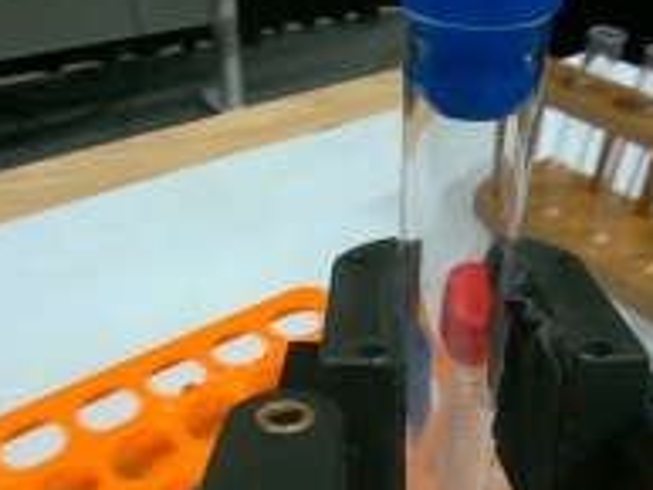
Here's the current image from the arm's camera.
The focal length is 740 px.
From the camera, how far is the blue-capped tube @ (471, 211)? In millimeters, please. Just the number. Answer: 68
For this image, is the surface at (631, 261) less than 100 mm away from the camera? True or false? Answer: false
How much is the distance from the blue-capped tube @ (471, 211) to the surface at (434, 177)? In millimeters, please. Just the number. Answer: 5
